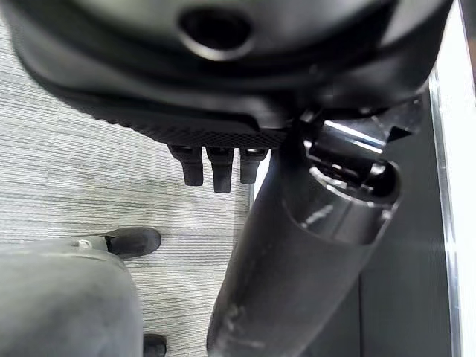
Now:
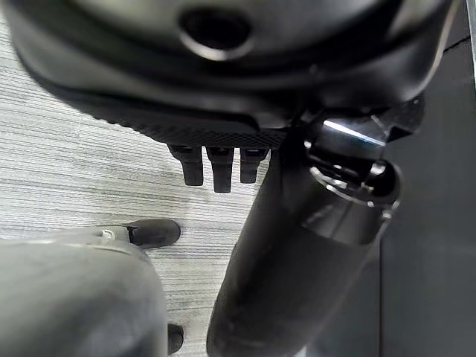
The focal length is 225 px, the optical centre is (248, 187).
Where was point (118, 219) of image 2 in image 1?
[95, 228]
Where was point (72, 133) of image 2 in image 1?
[46, 142]
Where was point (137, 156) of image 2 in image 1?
[115, 164]
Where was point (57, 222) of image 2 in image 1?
[30, 234]
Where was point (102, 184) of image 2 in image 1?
[78, 194]
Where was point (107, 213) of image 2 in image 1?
[83, 222]
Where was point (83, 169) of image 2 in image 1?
[58, 178]
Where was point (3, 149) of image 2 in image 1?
out of view
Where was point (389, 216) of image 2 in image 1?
on the gripper
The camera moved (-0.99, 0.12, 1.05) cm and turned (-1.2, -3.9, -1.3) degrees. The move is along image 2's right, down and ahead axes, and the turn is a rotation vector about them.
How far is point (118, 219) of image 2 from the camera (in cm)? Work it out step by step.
Same point in image 1: (95, 228)
Lens distortion: small
Without the rotation = (95, 228) rotated by (1.2, 3.9, 1.3) degrees = (116, 218)
Disparity in x = 116 − 118 = -2 px, too small to triangulate
Depth ≈ 54.5 cm
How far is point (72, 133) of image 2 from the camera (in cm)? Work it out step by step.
Same point in image 1: (46, 142)
Lens distortion: small
Without the rotation = (46, 142) rotated by (1.2, 3.9, 1.3) degrees = (72, 136)
Disparity in y = 136 − 133 = 3 px, too small to triangulate
Depth ≈ 52.2 cm
